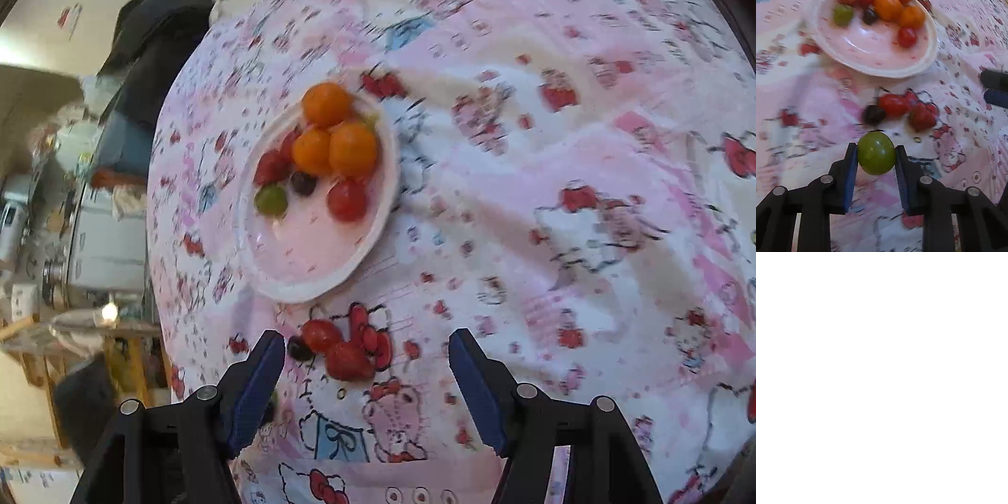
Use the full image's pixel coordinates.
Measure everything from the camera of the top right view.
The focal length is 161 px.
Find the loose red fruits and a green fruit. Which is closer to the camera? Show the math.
Loose red fruits: pixel (902, 108), depth ≈ 18.1 cm
Green fruit: pixel (876, 152), depth ≈ 10.8 cm
Depths: 10.8 < 18.1
Closer to the camera: green fruit
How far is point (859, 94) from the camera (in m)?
0.188
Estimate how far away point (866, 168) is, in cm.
11.0
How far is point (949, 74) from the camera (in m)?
0.236
